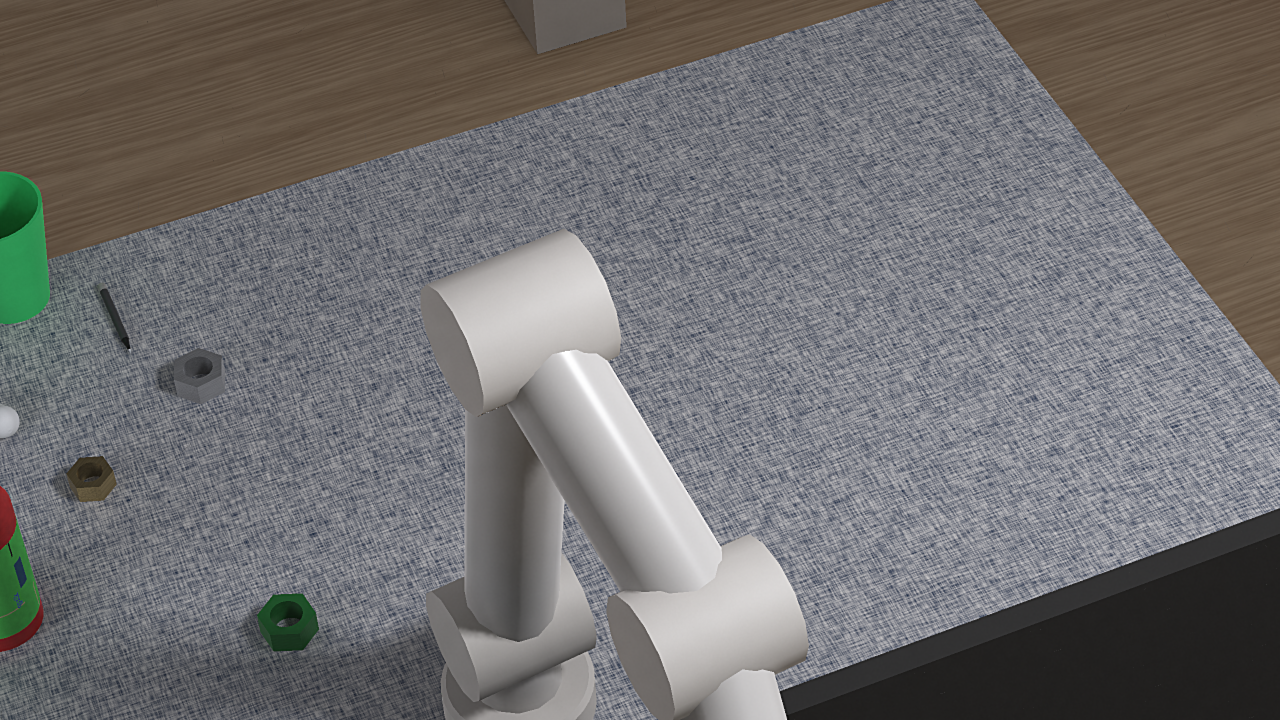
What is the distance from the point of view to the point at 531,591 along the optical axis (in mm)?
1967

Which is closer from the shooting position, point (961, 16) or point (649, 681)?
point (649, 681)

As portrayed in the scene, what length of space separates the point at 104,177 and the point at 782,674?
2.021m

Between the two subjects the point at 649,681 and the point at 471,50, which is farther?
the point at 471,50

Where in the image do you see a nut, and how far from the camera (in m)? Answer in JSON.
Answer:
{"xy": [283, 611], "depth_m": 2.192}

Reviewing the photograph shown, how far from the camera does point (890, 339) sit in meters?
2.374

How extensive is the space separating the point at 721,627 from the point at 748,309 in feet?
2.345

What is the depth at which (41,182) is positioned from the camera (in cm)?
392.3

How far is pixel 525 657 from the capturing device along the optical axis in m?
2.027

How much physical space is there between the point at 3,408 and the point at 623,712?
1.896 feet

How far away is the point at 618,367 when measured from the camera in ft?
7.758

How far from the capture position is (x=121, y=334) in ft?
7.883

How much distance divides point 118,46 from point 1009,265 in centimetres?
201.6

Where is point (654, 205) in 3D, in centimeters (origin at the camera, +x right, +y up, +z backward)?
(1.2, 13.2, -249.4)

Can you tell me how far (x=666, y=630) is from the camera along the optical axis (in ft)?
5.618

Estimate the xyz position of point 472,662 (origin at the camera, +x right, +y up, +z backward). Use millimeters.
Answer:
(-116, -209, -2009)

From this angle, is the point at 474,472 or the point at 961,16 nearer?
the point at 474,472

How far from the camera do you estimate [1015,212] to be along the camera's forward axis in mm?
2471
